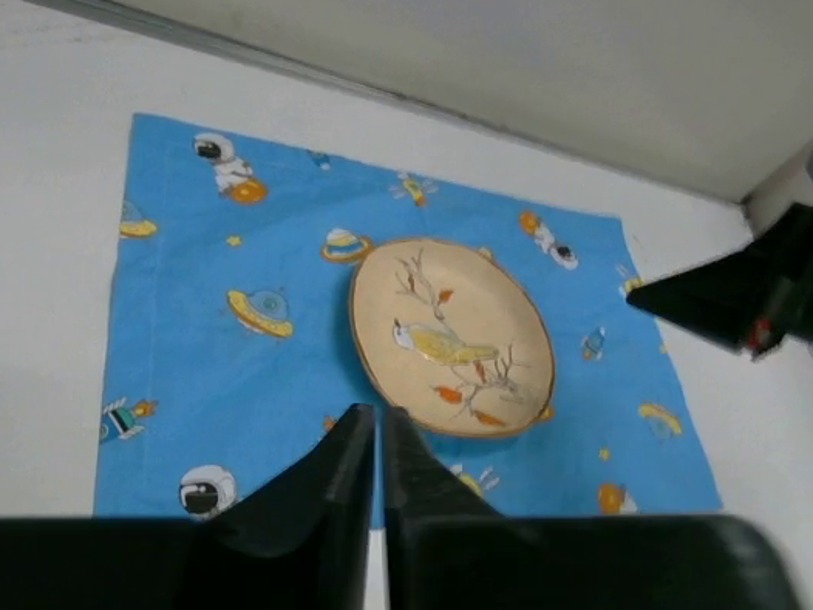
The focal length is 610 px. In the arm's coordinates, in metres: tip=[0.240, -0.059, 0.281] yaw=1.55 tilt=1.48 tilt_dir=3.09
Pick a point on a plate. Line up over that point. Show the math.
Plate: pixel (453, 348)
Where the gripper would land: (205, 609)
Error right in the image ≈ 0.171 m
Error up in the image ≈ 0.224 m
Image right, in the arm's axes = (cos(yaw), sin(yaw)) = (cos(1.55), sin(1.55)) = (0.021, 1.000)
Image up, in the arm's axes = (-sin(yaw), cos(yaw)) = (-1.000, 0.021)
Move = error right × image right + error up × image up = 0.171 × (0.021, 1.000) + 0.224 × (-1.000, 0.021) = (-0.220, 0.176) m
Goal = tip + move = (0.240, -0.059) + (-0.220, 0.176) = (0.020, 0.117) m
Length of the move = √((-0.220)² + 0.176²) = 0.282 m
Lined up to begin with (within 0.02 m)? 0.282 ≥ 0.02, so no
